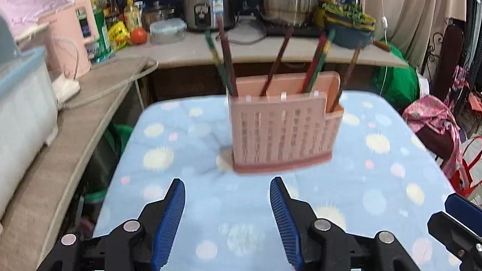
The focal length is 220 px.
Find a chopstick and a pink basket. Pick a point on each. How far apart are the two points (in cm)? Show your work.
Chopstick: at (266, 84), depth ≈ 33.6 cm
Pink basket: at (283, 130), depth ≈ 32.3 cm
Gap across the image ≈ 7.3 cm
Depth gap = 33.6 - 32.3 = 1.3 cm
Total distance = √(gap across the image² + depth gap²) = √(7.3² + 1.3²) = 7.4 cm
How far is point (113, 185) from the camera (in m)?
0.362
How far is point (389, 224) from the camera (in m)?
0.255
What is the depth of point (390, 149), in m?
0.380
